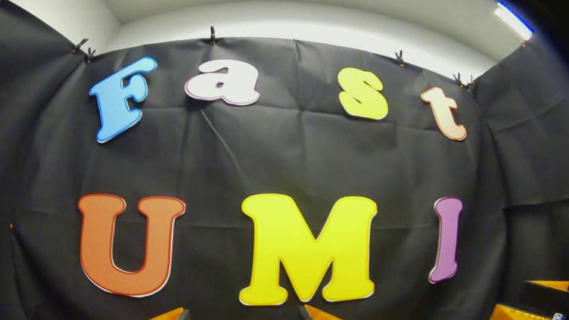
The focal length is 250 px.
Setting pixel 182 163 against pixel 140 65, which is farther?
pixel 140 65

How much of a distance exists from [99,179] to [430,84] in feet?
3.924

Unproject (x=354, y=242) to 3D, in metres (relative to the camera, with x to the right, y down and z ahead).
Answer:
(0.172, 0.213, 0.527)

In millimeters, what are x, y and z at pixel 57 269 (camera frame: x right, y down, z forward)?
(-595, 289, 359)

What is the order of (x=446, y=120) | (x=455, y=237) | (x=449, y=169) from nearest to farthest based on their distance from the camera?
(x=455, y=237) < (x=449, y=169) < (x=446, y=120)

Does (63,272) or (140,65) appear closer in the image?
(63,272)

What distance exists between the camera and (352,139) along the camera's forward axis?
0.657 metres

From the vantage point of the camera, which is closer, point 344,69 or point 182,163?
point 182,163

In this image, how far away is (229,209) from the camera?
0.524 meters

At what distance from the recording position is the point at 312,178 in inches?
23.08

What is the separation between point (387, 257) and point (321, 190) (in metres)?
0.256

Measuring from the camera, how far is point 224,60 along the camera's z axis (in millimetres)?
723

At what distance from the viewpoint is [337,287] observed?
18.76 inches

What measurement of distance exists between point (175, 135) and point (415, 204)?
26.44 inches

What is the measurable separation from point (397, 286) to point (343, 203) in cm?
27.8

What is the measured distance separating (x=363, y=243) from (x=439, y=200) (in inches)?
11.04

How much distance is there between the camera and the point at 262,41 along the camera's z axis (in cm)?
77.8

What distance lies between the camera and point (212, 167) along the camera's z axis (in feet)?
1.848

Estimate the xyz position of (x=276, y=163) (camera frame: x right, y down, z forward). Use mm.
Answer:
(-19, 10, 587)

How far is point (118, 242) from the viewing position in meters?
0.453

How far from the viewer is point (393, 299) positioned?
462 mm

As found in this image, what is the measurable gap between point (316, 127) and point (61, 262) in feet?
2.672

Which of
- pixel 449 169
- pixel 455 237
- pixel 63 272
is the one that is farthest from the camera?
pixel 449 169
